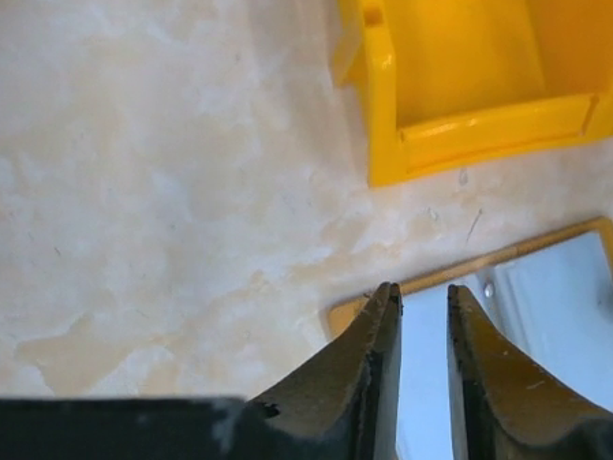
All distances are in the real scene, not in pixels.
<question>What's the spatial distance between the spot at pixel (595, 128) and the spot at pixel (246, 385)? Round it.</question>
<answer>Roughly 0.20 meters in a straight line.</answer>
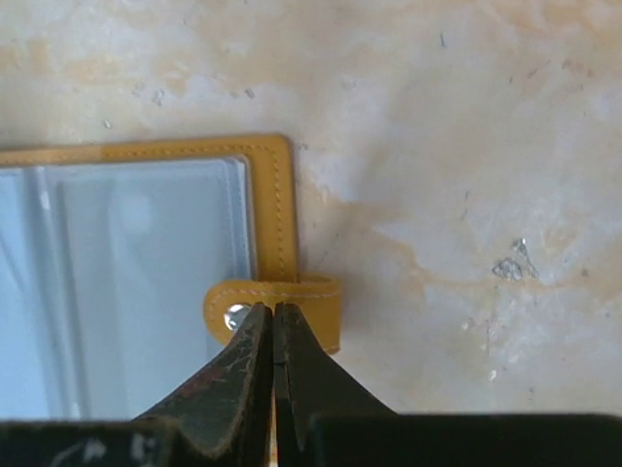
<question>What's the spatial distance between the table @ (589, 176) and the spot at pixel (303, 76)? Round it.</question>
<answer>Roughly 0.08 meters in a straight line.</answer>
